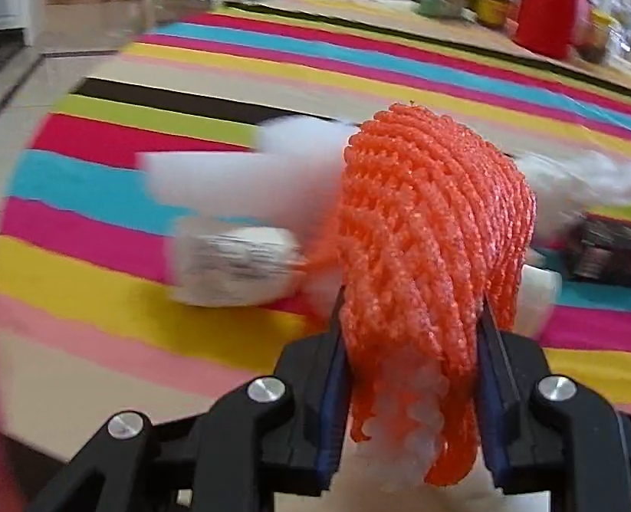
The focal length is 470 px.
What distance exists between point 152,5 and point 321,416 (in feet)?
10.174

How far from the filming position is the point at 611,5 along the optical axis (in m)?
1.932

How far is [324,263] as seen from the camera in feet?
0.783

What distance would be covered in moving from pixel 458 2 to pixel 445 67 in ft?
1.093

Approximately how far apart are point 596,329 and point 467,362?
25.3cm

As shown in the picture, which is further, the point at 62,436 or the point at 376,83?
the point at 376,83

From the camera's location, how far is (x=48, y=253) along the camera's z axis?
0.963ft

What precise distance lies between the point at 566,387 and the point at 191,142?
39.5 cm

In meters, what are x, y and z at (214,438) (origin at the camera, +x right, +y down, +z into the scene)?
(-0.018, 0.031, 0.074)

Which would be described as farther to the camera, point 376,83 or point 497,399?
point 376,83

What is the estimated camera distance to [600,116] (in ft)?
1.933

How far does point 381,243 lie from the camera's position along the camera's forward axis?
0.349ft

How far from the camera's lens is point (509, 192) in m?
0.129

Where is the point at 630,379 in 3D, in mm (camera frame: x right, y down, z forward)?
(200, 90, 255)

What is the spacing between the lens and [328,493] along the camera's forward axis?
0.204 metres

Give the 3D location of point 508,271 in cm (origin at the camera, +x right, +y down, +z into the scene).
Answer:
(5.2, 0.5, 12.2)

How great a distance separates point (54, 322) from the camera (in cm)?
25.5

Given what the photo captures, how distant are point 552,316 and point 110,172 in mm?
359

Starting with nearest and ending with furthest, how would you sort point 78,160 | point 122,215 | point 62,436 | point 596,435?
point 596,435
point 62,436
point 122,215
point 78,160

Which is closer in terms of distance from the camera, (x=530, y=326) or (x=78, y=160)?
(x=530, y=326)

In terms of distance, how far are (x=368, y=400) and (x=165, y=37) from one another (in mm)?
652

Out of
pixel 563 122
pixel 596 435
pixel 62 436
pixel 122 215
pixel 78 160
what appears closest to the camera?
pixel 596 435

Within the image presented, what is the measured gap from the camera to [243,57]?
0.576 m
